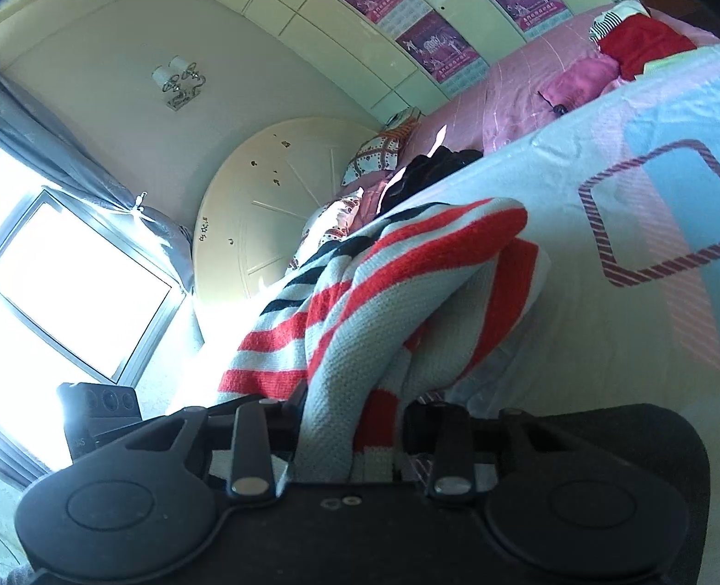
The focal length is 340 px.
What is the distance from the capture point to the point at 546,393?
0.15 meters

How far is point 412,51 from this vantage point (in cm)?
196.0

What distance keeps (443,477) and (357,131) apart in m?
2.48

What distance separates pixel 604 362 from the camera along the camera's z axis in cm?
13.8

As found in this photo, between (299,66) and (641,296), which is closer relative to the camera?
(641,296)

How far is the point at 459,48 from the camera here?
1.83 m

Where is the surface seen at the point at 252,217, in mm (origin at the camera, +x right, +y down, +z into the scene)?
(-517, -364, 1590)

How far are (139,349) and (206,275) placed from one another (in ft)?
1.43

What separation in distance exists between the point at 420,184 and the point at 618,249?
845 mm

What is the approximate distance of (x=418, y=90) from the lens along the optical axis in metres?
2.19

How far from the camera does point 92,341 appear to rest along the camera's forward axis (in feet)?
3.72

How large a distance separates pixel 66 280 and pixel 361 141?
77.59 inches

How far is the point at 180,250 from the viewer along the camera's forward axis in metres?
1.30

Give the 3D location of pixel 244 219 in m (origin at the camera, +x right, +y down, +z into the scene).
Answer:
(-0.548, -0.351, 1.562)

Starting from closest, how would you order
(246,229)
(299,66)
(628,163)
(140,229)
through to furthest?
(628,163)
(140,229)
(246,229)
(299,66)

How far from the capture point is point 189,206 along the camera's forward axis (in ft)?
4.83

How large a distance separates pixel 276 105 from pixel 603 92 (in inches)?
74.31

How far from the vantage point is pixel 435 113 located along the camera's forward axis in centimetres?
180.2

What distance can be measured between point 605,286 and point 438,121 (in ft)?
5.83

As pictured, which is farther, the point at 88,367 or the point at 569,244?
the point at 88,367

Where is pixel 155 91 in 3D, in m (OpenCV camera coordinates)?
(-1.127, -1.144, 1.435)

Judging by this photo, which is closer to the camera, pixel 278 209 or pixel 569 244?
pixel 569 244

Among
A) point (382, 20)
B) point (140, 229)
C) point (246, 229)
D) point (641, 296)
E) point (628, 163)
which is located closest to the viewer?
point (641, 296)
